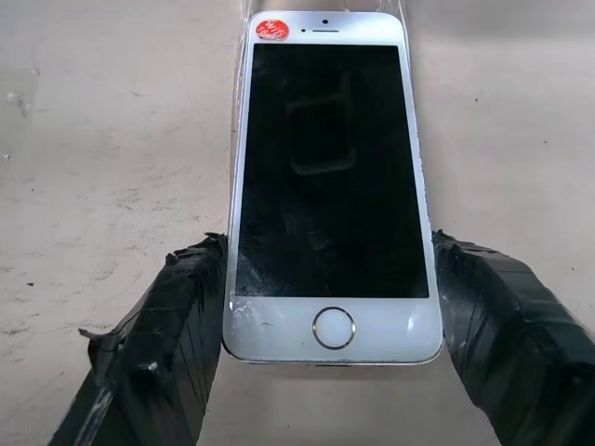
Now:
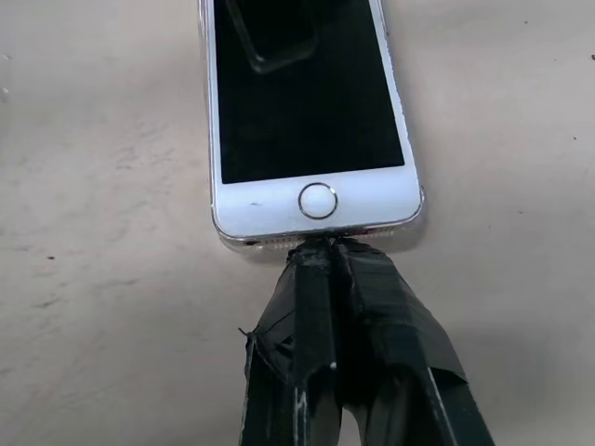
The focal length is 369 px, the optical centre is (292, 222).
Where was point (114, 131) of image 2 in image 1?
[123, 169]
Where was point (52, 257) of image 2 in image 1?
[31, 284]
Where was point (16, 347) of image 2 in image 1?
out of view
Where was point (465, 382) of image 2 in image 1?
on the gripper
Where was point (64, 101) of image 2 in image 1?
[81, 129]
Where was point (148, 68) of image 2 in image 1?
[170, 113]
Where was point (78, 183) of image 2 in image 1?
[75, 214]
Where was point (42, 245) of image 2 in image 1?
[24, 270]
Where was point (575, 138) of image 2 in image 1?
[571, 269]
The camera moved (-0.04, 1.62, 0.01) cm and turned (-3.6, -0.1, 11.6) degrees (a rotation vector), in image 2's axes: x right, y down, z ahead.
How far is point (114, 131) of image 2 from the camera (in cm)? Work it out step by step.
In image 1: (123, 169)
Lens distortion: small
Without the rotation = (123, 169) rotated by (3.6, 0.1, -11.6) degrees = (113, 181)
Shift in y = 181 - 131 = 50 px
Pixels from centre = 181 - 222 = -41 px
Depth = (focal length * move down - pixels from centre * move ahead) / shift = (369 * 1.62 - (-41) * 0.01) / 50 = (597.78 - (-0.41)) / 50 = 598.19 / 50 = 12.0 cm
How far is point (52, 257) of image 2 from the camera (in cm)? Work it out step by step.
In image 1: (31, 284)
Lens distortion: small
Without the rotation = (31, 284) rotated by (3.6, 0.1, -11.6) degrees = (51, 311)
Shift in y = 311 - 257 = 54 px
Pixels from centre = 311 - 222 = 89 px
Depth = (focal length * move down - pixels from centre * move ahead) / shift = (369 * 1.62 - 89 * 0.01) / 54 = (597.78 - 0.89) / 54 = 596.89 / 54 = 11.1 cm
